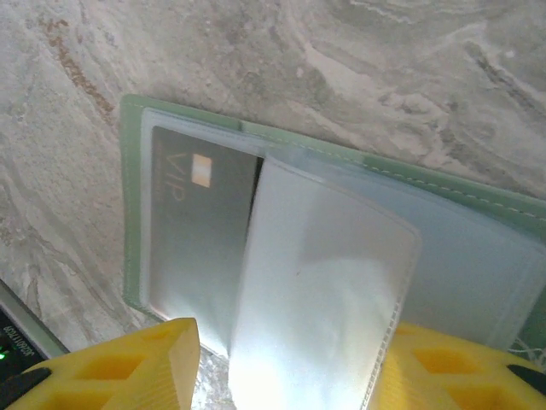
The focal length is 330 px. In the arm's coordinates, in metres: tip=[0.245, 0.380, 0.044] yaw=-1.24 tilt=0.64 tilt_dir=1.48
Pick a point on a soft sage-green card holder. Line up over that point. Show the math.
Soft sage-green card holder: pixel (522, 213)
Going straight down, the gripper lands at: (311, 302)
Gap right in the image ≈ 0.053 m
Gap up in the image ≈ 0.035 m
Image right, in the arm's axes = (cos(yaw), sin(yaw)) = (cos(-1.24), sin(-1.24)) = (0.325, -0.946)
Image up, in the arm's axes = (-sin(yaw), cos(yaw)) = (0.946, 0.325)
Move = gap right × image right + gap up × image up = 0.053 × (0.325, -0.946) + 0.035 × (0.946, 0.325) = (0.050, -0.039) m
Target = tip + move = (0.245, 0.380) + (0.050, -0.039) = (0.295, 0.341) m
Distance to move = √(0.050² + (-0.039)²) = 0.063 m
Lined up already (within 0.02 m)? 0.063 ≥ 0.02, so no
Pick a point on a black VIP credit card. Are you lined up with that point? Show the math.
Black VIP credit card: pixel (203, 179)
Going straight down, the gripper lands at: (311, 302)
Gap right in the image ≈ -0.042 m
Gap up in the image ≈ 0.039 m
Image right, in the arm's axes = (cos(yaw), sin(yaw)) = (cos(-1.24), sin(-1.24)) = (0.325, -0.946)
Image up, in the arm's axes = (-sin(yaw), cos(yaw)) = (0.946, 0.325)
Move = gap right × image right + gap up × image up = -0.042 × (0.325, -0.946) + 0.039 × (0.946, 0.325) = (0.023, 0.052) m
Target = tip + move = (0.245, 0.380) + (0.023, 0.052) = (0.268, 0.432) m
Distance to move = √(0.023² + 0.052²) = 0.057 m
Lined up (within 0.02 m)? 0.057 ≥ 0.02, so no
